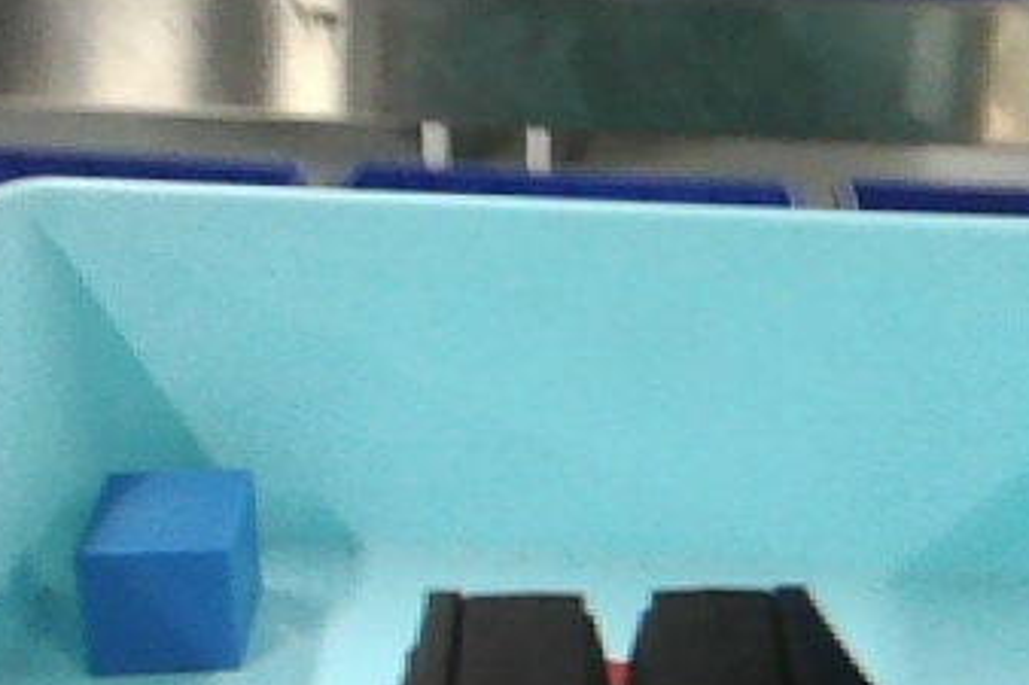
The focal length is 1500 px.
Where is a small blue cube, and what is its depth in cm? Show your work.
Pixel: (168, 552)
Edges: (163, 470), (172, 670)
Apparent size = sqrt((172 - 163)**2 + (670 - 470)**2) = 200 px
True size ~ 4.7 cm
Distance = focal length * true size / apparent size = 1500 * 4.7 / 200 = 35.2 cm
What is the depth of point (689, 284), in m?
0.37
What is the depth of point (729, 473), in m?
0.39
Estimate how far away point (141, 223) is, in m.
0.37
